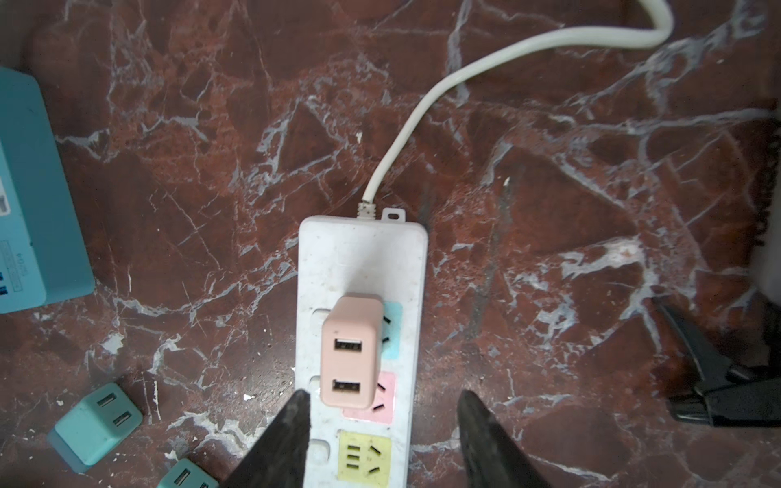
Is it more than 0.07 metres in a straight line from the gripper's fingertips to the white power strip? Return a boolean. True
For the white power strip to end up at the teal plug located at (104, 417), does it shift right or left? Left.
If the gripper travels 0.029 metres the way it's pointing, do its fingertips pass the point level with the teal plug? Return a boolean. False
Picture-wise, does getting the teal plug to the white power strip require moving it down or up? Up.
